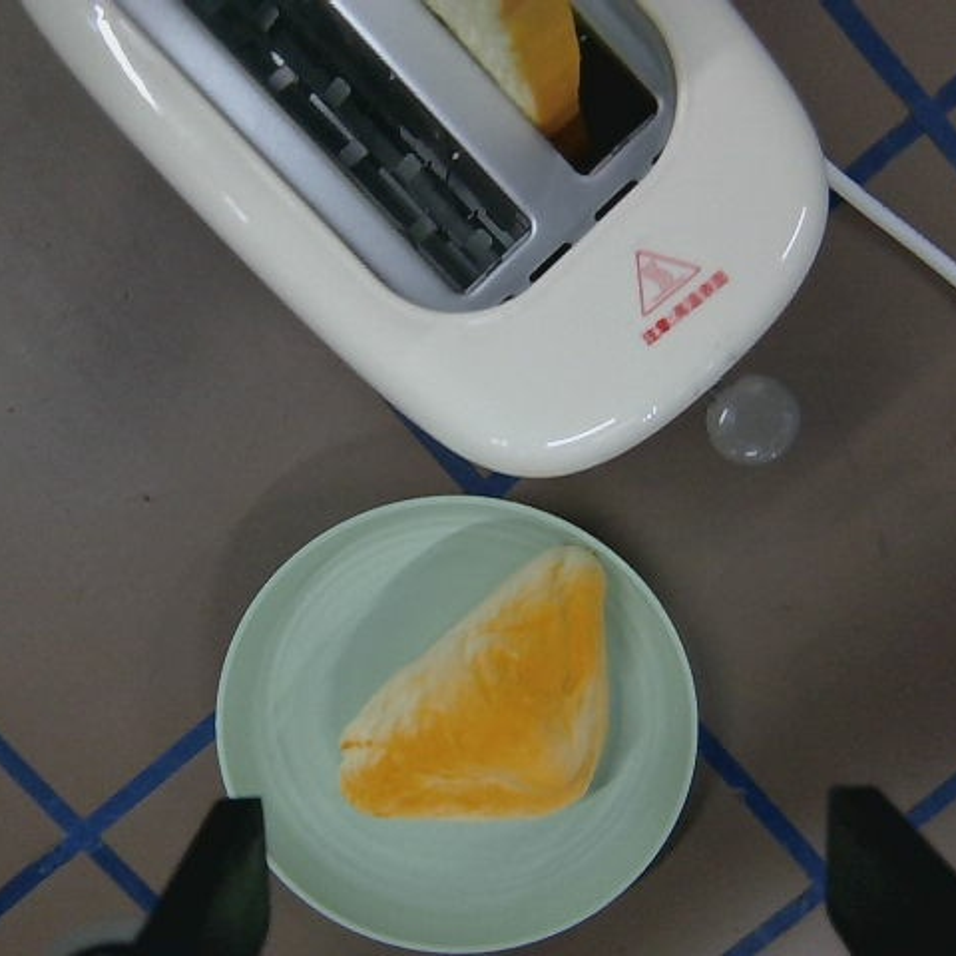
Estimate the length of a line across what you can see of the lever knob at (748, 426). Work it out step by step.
Real size ≈ 3.8 cm
Edge pixels: (721, 454), (787, 388)
Apparent size = √((787 − 721)² + (454 − 388)²) = 93 px
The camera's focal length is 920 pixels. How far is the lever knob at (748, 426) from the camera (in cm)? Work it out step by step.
Depth = focal length × real size / apparent size = 920 × 3.8 / 93 = 37.6 cm
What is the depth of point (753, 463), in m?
0.386
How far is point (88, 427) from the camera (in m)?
0.387
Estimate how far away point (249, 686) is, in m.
0.389
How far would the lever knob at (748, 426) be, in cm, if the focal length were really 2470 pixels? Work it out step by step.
Depth = focal length × real size / apparent size = 2470 × 3.8 / 93 = 100.9 cm
